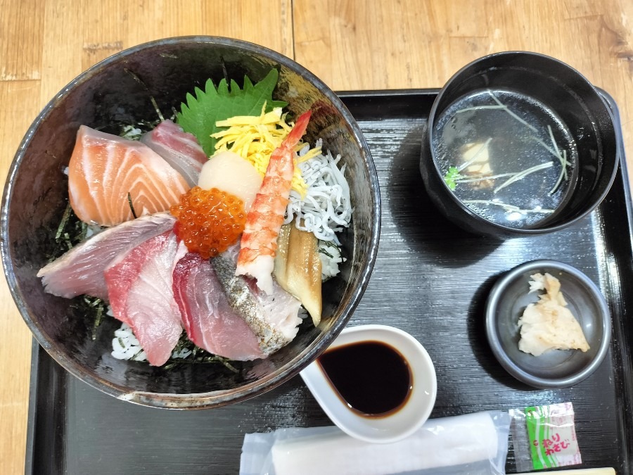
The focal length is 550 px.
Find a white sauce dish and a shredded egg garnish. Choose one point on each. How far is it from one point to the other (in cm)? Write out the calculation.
White sauce dish: at (375, 385), depth ≈ 34.2 cm
Shredded egg garnish: at (261, 141), depth ≈ 29.6 cm
Offset in the image plane ≈ 15.9 cm
Depth offset = 34.2 - 29.6 = 4.6 cm
Total distance = √(offset in the image plane² + depth offset²) = √(15.9² + 4.6²) = 16.6 cm
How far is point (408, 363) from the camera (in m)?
0.334
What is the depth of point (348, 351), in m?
0.338
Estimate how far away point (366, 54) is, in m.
0.373
